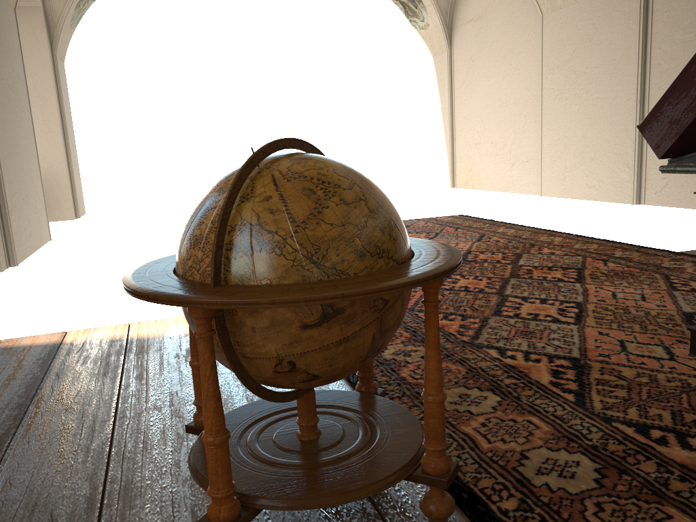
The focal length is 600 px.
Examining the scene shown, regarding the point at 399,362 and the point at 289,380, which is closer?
the point at 289,380

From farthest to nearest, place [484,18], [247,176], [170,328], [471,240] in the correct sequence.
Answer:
1. [484,18]
2. [471,240]
3. [170,328]
4. [247,176]

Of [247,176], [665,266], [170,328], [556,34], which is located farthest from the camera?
[556,34]

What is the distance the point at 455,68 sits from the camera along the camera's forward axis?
18350 mm

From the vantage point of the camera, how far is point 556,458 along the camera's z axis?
261cm

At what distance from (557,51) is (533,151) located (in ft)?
8.04

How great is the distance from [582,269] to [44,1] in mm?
14623

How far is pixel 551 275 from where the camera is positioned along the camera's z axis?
19.9 ft

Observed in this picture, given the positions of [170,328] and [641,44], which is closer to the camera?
[170,328]

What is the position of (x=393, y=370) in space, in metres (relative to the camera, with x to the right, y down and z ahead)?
(0.29, 0.60, 3.75)

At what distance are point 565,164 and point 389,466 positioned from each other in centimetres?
1296

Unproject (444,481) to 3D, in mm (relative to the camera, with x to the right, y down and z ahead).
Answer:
(346, 750, 2168)

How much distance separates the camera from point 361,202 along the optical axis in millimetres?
2059

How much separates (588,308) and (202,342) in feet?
12.5

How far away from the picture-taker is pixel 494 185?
1700 cm

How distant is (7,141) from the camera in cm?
917

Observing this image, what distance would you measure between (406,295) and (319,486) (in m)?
0.74

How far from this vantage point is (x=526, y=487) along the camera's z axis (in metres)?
2.40

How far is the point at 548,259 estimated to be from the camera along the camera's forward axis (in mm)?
6925

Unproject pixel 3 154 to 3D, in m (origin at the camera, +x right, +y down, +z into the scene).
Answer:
(-5.04, -1.73, 8.83)

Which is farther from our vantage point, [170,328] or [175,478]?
[170,328]

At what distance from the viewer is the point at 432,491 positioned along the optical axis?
2252 millimetres

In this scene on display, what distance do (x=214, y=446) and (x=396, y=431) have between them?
0.84 metres
